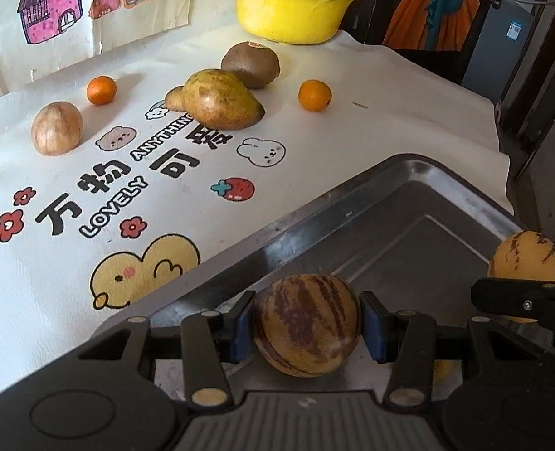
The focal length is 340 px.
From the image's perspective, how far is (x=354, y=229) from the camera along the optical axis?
229 millimetres

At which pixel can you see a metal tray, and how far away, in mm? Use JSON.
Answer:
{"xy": [419, 194], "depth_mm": 263}

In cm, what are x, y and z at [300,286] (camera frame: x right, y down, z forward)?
(0.9, 2.4, 13.1)

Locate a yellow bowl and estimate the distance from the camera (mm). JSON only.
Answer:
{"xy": [292, 13], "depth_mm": 409}

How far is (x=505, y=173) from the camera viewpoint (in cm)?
30.8

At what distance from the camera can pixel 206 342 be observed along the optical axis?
0.09m

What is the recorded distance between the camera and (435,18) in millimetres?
860

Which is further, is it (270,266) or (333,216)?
(333,216)

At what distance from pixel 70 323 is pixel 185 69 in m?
0.33

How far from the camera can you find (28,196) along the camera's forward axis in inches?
8.31

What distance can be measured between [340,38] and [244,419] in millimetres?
621

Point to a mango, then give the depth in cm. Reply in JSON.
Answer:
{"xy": [221, 99], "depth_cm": 26.1}

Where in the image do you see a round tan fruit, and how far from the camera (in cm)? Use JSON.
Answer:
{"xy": [57, 127], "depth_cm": 22.5}

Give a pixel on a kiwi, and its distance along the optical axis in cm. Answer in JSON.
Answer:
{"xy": [252, 64], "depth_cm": 33.0}

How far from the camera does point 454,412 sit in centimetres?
4.9

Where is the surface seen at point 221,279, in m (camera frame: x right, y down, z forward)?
(-0.031, 0.029, 0.178)

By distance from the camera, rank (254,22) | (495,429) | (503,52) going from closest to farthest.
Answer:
(495,429)
(254,22)
(503,52)

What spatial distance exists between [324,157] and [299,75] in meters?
0.17

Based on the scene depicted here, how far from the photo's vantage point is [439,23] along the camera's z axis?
88.8cm

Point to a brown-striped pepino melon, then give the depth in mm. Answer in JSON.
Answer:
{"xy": [305, 323], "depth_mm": 122}

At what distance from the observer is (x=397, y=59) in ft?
1.69

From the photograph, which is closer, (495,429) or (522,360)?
(495,429)

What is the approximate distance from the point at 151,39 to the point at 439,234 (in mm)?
435
